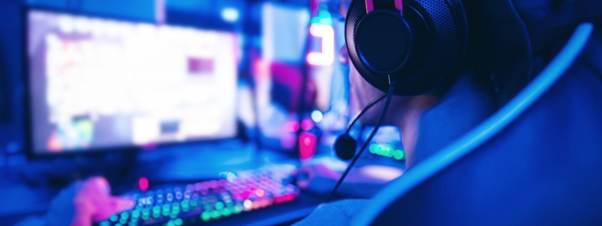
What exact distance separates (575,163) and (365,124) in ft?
1.11

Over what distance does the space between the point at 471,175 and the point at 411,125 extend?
23cm

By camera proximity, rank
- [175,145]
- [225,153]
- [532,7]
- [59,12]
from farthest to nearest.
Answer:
[225,153] > [175,145] > [59,12] > [532,7]

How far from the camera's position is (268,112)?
1413 millimetres

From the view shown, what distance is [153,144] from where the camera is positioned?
0.92 metres

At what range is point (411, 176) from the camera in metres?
0.25

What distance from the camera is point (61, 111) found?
0.79 metres

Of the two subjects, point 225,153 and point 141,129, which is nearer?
point 141,129

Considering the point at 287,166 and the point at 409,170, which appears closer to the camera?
the point at 409,170

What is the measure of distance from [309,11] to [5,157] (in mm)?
1178

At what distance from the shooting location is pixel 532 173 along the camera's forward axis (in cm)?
25

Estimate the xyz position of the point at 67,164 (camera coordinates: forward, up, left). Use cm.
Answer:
(93, -14, 64)

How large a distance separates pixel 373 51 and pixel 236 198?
410mm

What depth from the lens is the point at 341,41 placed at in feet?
3.89

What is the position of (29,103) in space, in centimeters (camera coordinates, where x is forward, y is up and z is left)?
(76, 2, 61)

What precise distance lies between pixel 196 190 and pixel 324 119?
94 cm

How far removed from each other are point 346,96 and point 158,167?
85cm

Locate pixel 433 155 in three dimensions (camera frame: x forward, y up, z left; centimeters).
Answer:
(26, -3, -10)

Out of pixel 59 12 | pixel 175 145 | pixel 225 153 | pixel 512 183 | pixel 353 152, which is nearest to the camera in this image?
pixel 512 183

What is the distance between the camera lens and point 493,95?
0.44m

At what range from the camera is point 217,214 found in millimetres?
589

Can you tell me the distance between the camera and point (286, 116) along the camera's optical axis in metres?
1.46

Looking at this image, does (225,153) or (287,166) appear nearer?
(287,166)
